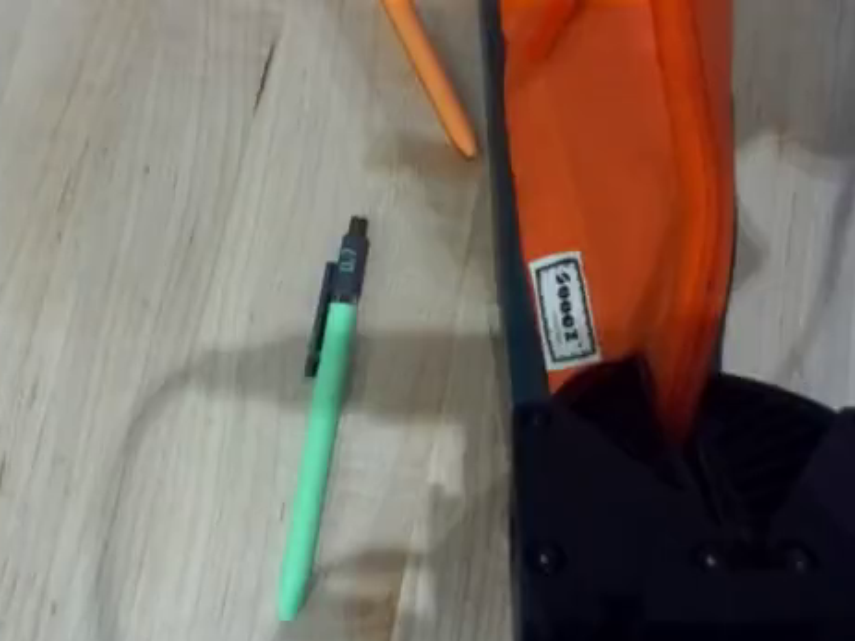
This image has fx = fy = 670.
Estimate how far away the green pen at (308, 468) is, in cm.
24.1
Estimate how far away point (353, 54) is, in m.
0.269
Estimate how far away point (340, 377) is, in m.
0.246
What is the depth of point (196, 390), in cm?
24.7
